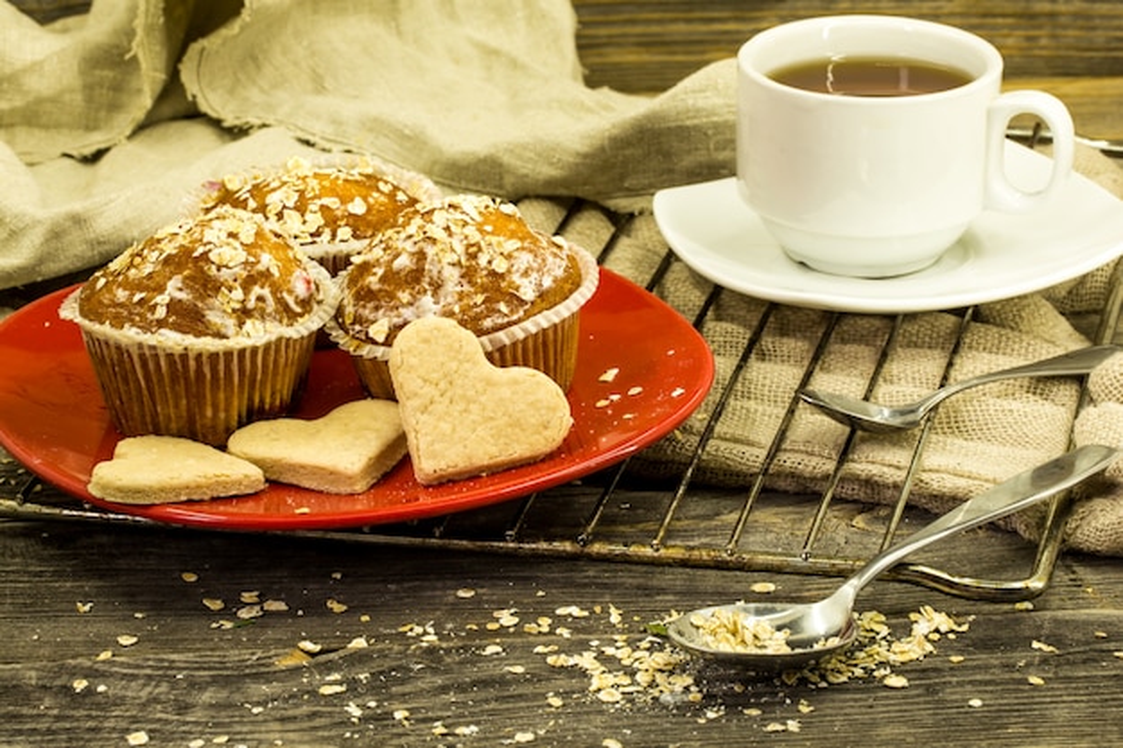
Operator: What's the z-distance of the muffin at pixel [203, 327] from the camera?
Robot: 27.2 in
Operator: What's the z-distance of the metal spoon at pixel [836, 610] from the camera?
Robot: 24.6 in
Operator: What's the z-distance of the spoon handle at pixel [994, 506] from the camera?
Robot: 25.4 in
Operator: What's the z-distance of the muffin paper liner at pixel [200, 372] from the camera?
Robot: 27.2 in
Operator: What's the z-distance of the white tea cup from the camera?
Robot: 29.1 in
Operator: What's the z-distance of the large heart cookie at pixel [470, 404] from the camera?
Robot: 26.3 in
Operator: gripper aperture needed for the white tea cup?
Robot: 3.0 in
